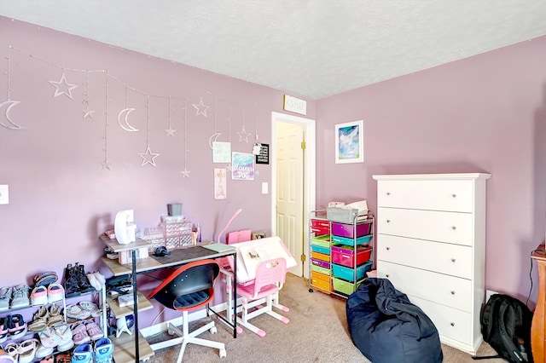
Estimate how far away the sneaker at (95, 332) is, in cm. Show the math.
Edges: (89, 321), (98, 339)
Physical size across the line of sight ≈ 13.5 cm
Size in the image = √((98 − 89)² + (339 − 321)²) = 20 px
Focal length ≈ 280 px
Depth = focal length × physical size / size in the image = 280 × 13.5 / 20 = 189.0 cm
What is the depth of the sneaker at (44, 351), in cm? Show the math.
Edges: (36, 351), (53, 351)
Physical size across the line of sight ≈ 10.5 cm
Size in the image = 53 − 36 = 17 px
Depth = focal length × physical size / size in the image = 280 × 10.5 / 17 = 172.9 cm
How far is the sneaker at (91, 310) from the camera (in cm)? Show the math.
Edges: (79, 301), (99, 316)
Physical size across the line of sight ≈ 17.9 cm
Size in the image = √((99 − 79)² + (316 − 301)²) = 25 px
Depth = focal length × physical size / size in the image = 280 × 17.9 / 25 = 200.5 cm
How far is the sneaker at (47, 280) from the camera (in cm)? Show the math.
Edges: (33, 281), (58, 276)
Physical size across the line of sight ≈ 16.8 cm
Size in the image = √((58 − 33)² + (281 − 276)²) = 25 px
Depth = focal length × physical size / size in the image = 280 × 16.8 / 25 = 188.2 cm
